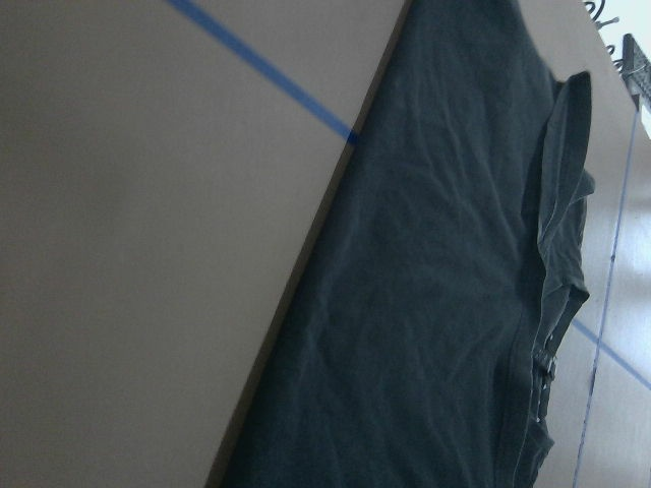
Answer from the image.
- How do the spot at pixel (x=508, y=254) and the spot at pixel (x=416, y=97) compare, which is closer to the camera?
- Closer: the spot at pixel (x=416, y=97)
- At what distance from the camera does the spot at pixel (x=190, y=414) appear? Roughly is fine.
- It's roughly 253mm from the lens.
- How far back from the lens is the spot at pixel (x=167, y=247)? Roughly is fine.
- It's roughly 247mm from the lens.
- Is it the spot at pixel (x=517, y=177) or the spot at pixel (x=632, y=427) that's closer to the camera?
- That would be the spot at pixel (x=517, y=177).
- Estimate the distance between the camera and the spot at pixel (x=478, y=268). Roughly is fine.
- About 448mm from the camera.
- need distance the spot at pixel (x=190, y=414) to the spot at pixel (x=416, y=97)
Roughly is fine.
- Approximately 289mm.
